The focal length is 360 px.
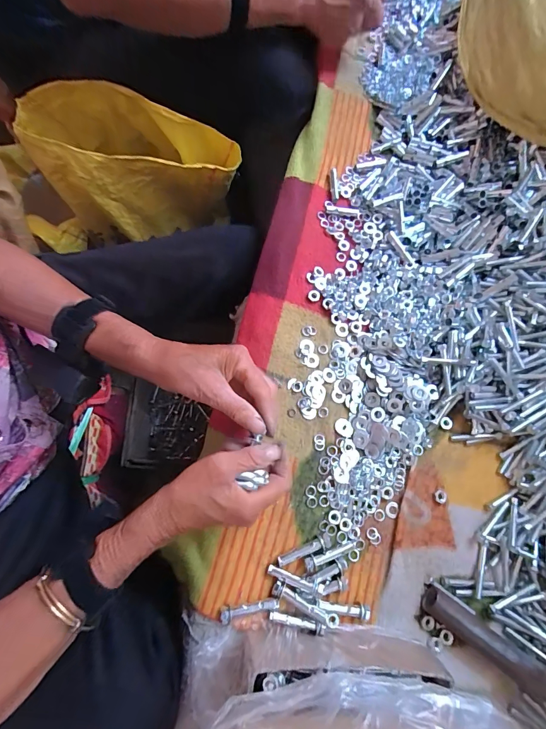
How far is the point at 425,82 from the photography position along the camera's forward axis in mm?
519

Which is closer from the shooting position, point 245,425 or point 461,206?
point 245,425

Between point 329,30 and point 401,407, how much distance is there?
0.509 metres

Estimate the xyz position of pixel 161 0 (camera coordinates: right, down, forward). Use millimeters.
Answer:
(-120, -393, 393)

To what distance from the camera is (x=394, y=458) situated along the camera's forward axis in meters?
0.407

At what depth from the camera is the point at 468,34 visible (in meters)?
0.500

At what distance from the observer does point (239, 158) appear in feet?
1.765

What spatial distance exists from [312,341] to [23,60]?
2.161 feet

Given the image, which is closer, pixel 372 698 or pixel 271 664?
pixel 372 698

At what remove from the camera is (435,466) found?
0.412m

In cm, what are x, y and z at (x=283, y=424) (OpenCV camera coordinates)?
(1.1, 6.7, 40.6)

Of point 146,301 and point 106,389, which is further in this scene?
point 106,389

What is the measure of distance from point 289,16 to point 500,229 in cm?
38.2

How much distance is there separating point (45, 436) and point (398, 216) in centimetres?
49.2

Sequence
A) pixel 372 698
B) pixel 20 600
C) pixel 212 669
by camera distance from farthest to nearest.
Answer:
pixel 212 669, pixel 20 600, pixel 372 698

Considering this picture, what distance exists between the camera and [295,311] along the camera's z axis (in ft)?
1.438

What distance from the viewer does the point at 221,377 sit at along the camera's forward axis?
322mm

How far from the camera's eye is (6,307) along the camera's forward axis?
340 millimetres

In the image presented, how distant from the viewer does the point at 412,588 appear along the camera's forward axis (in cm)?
37.8

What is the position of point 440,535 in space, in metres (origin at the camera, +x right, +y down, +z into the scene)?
(0.183, 0.186, 0.395)

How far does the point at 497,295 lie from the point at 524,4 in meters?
0.345

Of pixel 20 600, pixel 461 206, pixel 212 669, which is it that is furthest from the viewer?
pixel 461 206

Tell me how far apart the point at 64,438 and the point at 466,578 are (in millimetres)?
548
